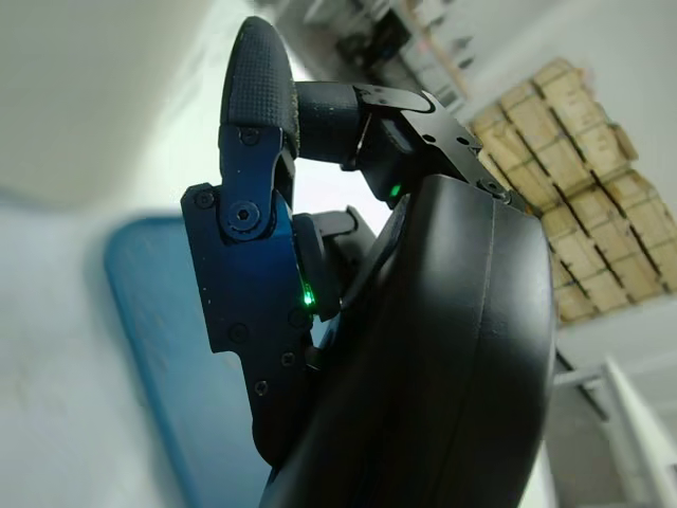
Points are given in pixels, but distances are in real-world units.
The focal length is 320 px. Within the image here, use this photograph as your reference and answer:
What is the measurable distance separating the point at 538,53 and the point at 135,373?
347.2 cm

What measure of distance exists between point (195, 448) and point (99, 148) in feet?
0.55

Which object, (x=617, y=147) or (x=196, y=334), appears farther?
(x=617, y=147)

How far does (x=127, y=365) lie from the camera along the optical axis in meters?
0.17

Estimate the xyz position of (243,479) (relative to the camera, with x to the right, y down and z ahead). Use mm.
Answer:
(-49, 131, 181)

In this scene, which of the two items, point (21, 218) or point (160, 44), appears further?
point (21, 218)

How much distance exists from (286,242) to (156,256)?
0.581ft

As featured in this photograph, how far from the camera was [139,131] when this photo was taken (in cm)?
17.1

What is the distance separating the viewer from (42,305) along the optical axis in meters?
0.16

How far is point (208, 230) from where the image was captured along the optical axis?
0.07 metres

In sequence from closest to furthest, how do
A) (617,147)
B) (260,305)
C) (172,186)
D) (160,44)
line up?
(260,305), (160,44), (172,186), (617,147)

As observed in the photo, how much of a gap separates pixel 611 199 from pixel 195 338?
3.35 meters

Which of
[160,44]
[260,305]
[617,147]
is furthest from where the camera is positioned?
[617,147]

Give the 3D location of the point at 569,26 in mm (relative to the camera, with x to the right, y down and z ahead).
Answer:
(1889, -1758, 2446)

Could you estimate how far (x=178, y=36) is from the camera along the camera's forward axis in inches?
5.23

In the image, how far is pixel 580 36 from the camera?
7.985ft

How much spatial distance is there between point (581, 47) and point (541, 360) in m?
3.48

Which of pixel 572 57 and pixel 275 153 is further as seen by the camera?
pixel 572 57

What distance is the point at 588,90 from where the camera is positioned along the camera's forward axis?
247.4cm

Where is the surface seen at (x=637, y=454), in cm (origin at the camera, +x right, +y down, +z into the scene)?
(94.4, 62.6, 93.4)

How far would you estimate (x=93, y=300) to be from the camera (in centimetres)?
17.8

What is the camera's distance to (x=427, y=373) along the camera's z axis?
0.05 metres

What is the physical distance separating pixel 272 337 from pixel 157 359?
5.83 inches
